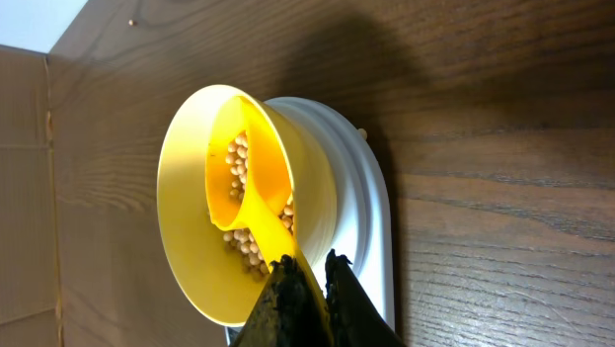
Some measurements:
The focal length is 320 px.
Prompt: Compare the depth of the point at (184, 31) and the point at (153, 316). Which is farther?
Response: I'd go with the point at (153, 316).

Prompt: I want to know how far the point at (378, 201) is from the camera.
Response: Close to 16.9 cm.

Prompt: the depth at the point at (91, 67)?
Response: I'd say 53.4 cm.

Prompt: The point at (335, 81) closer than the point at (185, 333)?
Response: Yep.

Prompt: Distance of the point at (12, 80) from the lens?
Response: 69.2 cm from the camera.

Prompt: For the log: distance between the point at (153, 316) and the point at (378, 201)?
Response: Around 37.9 cm.

